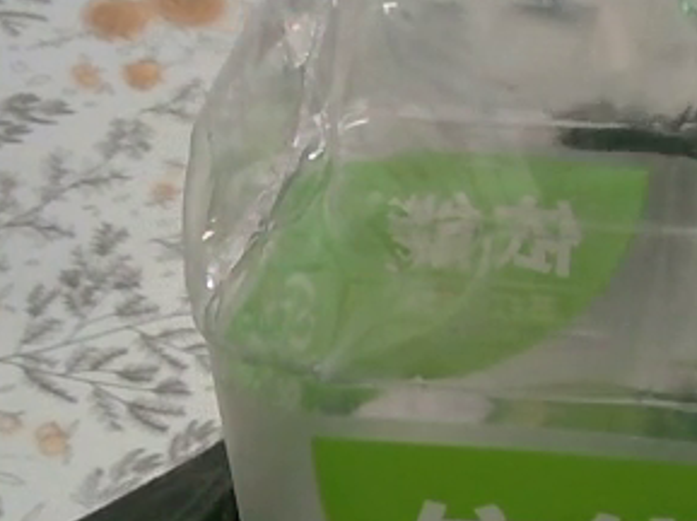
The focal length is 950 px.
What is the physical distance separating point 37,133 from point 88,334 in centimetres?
10.7

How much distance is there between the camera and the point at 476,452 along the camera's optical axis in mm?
74

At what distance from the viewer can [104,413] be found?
43.4 centimetres

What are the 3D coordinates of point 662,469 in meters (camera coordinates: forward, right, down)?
(0.073, 0.025, 0.017)

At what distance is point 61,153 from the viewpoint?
48.6 cm

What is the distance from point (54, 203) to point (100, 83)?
0.073 meters

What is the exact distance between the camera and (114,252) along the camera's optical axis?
0.468 meters

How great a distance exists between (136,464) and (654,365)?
0.381 metres

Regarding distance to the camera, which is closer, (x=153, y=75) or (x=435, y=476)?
(x=435, y=476)

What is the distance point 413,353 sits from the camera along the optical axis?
7.4cm

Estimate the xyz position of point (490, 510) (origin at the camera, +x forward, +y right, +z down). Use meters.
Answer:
(0.076, 0.012, 0.020)

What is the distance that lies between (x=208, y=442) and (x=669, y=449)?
0.380 m

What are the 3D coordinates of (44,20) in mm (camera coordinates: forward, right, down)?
(517, -153, -123)

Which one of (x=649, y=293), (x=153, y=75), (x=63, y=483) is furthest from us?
(x=153, y=75)

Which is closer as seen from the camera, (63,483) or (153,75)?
(63,483)

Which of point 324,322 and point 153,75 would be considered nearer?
point 324,322

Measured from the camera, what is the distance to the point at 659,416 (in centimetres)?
7.2

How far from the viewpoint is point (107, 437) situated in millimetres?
429

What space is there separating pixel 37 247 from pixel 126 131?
0.249 ft

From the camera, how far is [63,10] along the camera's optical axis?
20.55 inches

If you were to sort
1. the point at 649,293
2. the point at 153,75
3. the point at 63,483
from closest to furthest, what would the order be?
the point at 649,293
the point at 63,483
the point at 153,75

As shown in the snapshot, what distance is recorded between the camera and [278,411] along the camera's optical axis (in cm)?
7.9
